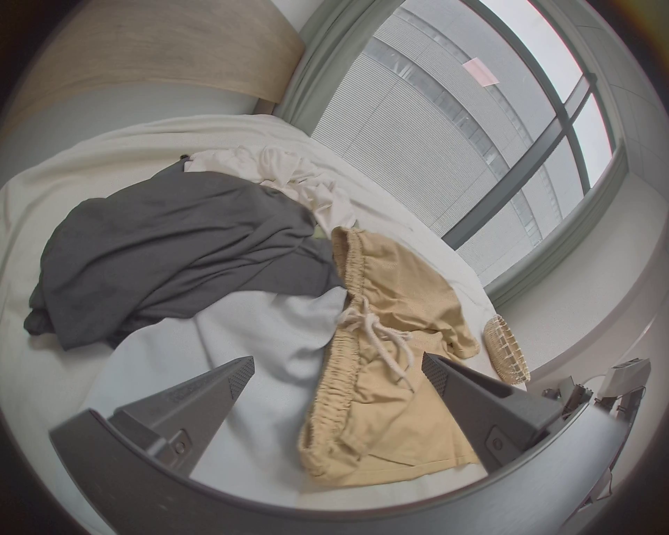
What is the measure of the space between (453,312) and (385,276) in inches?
7.57

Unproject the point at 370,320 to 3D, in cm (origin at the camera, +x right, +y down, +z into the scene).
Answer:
(4.0, 5.7, 18.8)

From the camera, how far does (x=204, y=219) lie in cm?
13.8

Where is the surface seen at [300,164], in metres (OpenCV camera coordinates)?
(-0.059, -0.185, 0.295)

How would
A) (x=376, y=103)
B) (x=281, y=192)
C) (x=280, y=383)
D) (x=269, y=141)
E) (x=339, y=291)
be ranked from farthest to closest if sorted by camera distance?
(x=376, y=103), (x=269, y=141), (x=281, y=192), (x=339, y=291), (x=280, y=383)

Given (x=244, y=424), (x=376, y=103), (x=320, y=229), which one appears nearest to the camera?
(x=244, y=424)

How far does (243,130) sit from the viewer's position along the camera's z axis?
439 millimetres

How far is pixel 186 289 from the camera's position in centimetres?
10.4

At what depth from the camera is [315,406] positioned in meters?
0.11

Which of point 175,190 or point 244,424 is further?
point 175,190

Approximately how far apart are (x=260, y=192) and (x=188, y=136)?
308mm

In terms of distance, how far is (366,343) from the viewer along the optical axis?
0.567 feet

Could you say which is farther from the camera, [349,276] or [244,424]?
[349,276]

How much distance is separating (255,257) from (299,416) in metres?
0.14

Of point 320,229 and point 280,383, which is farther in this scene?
point 320,229

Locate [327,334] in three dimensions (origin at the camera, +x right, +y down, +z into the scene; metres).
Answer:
(-0.006, 0.069, 0.178)

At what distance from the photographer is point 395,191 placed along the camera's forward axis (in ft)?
3.82

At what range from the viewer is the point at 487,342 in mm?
448

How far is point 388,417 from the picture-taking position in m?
0.12

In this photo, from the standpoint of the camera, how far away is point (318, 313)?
180 millimetres

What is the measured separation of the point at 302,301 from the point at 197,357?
0.11m

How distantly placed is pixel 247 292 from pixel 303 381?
0.298 feet

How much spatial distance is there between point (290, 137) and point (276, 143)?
214 mm
